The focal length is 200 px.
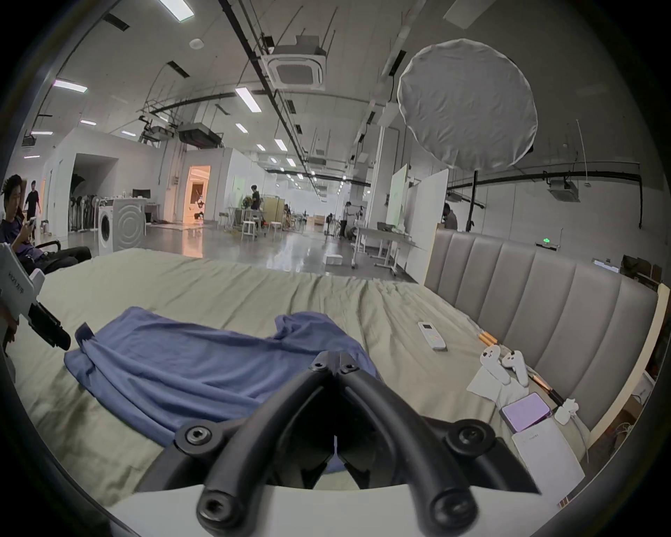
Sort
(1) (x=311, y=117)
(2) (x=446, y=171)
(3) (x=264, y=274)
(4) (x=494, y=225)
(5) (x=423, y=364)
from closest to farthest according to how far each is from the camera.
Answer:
(5) (x=423, y=364)
(3) (x=264, y=274)
(2) (x=446, y=171)
(1) (x=311, y=117)
(4) (x=494, y=225)

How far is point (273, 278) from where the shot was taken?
33.50 inches

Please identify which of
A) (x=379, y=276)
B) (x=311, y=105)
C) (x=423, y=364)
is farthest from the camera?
(x=311, y=105)

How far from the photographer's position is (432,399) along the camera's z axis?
0.990 feet

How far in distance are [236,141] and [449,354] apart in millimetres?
8632

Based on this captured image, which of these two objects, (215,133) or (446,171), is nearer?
(446,171)

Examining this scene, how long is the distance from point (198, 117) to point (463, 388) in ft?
28.14

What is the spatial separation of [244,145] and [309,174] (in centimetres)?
296.4

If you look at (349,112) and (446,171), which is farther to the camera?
(349,112)

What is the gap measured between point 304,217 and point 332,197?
1.37m

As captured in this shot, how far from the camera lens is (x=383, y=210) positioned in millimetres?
5704

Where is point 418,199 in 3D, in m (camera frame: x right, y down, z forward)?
(1.521, -1.266, 3.291)

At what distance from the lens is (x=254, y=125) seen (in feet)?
18.68

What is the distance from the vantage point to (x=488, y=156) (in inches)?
31.61

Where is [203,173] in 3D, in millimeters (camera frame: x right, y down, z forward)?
(-4934, -3540, 5765)

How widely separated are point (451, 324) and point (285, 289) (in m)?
0.64

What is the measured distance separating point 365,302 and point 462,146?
107.2cm

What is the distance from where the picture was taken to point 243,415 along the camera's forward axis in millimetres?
224

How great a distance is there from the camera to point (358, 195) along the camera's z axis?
7223 mm

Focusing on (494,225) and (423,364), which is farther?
(494,225)

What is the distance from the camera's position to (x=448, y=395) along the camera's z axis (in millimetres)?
311

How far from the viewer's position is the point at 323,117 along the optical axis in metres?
5.74

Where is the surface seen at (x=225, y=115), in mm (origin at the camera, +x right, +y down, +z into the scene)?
(-3929, -5448, 4957)
